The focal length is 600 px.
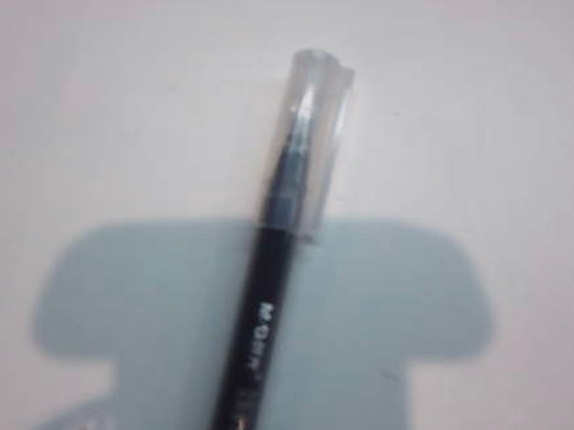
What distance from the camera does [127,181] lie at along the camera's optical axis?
12.0 cm

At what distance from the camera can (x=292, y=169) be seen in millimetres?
117

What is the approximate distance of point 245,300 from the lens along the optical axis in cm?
10.9

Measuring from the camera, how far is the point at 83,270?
4.56 inches

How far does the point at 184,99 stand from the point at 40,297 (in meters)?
0.049

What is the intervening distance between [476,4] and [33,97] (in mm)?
94

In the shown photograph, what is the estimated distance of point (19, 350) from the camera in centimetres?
11.2

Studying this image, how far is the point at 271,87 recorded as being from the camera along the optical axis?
4.91 inches

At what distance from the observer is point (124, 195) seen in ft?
0.393

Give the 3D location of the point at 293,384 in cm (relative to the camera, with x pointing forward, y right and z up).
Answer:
(10.8, 0.1, -3.0)

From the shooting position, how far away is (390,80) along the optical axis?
124 mm

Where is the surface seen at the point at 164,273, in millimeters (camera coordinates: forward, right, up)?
(115, -24, -11)

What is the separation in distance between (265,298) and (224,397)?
0.019 meters

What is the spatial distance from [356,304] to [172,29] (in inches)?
2.73

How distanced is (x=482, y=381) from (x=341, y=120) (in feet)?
0.182

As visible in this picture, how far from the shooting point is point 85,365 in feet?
0.364

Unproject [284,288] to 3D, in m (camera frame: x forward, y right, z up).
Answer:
(0.111, 0.000, -0.014)

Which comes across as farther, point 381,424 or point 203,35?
point 203,35

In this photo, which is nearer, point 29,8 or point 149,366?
point 149,366

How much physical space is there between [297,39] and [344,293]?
54 mm

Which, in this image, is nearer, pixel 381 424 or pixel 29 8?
pixel 381 424
